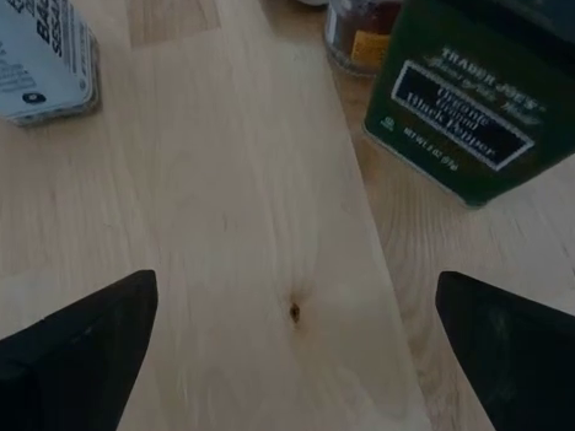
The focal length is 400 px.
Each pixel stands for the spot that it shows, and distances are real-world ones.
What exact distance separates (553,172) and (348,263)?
8.9 cm

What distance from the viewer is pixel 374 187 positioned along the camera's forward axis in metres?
0.16

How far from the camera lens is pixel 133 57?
181 millimetres

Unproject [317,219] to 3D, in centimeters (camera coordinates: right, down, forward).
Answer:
(1.2, 0.2, 16.0)

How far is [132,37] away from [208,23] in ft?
0.12

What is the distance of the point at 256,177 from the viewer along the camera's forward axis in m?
0.17

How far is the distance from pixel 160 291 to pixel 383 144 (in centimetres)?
10.8

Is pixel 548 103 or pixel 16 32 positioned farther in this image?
pixel 16 32

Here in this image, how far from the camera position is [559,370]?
0.07m

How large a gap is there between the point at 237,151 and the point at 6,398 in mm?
130

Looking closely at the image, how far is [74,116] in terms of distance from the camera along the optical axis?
174 millimetres

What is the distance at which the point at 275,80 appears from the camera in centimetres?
17.6

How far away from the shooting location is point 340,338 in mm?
149

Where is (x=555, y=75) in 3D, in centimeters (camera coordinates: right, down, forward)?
(5.9, -3.1, 9.1)

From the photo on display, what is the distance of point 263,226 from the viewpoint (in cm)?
16.0

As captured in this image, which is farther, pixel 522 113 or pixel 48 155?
pixel 48 155

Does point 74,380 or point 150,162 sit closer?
point 74,380
